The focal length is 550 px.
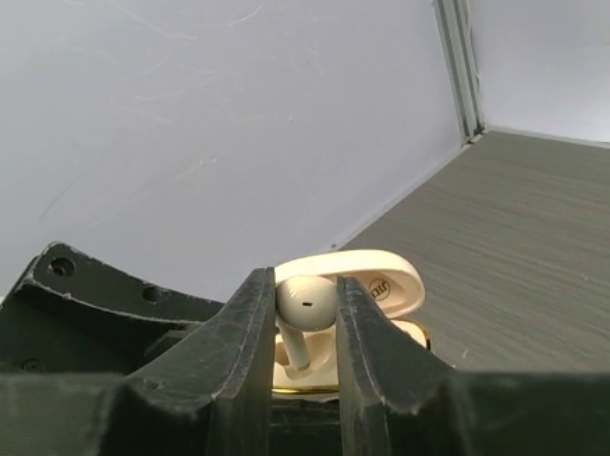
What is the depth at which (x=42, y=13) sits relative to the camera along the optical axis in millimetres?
509

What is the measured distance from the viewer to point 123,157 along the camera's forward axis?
1.932ft

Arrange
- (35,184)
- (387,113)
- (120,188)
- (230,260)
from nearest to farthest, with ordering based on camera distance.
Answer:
(35,184), (120,188), (230,260), (387,113)

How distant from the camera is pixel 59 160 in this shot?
55.3 cm

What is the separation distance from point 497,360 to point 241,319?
0.428 meters

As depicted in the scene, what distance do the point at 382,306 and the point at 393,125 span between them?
26.50 inches

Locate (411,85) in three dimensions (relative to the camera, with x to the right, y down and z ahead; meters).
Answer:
(0.157, -0.211, 0.802)

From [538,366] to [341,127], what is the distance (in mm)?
412

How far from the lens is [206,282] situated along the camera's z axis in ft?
2.271

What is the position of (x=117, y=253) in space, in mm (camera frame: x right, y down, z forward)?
(-210, 29, 615)

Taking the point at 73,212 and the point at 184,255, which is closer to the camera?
the point at 73,212

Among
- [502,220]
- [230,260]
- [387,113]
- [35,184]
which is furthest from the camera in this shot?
[387,113]

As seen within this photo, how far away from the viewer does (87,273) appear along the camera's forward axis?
0.191 m

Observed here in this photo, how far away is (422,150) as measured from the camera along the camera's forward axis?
0.853m

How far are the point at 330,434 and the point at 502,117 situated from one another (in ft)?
2.617

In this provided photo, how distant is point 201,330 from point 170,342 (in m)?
0.086

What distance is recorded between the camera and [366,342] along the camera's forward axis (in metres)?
0.096

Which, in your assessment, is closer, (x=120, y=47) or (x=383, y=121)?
(x=120, y=47)

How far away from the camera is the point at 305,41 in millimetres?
678

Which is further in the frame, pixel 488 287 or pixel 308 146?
pixel 308 146

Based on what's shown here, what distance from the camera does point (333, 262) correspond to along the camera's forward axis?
6.20 inches

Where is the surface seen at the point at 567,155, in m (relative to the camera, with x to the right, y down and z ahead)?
(0.346, -0.096, 0.709)

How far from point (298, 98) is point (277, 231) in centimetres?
17.7
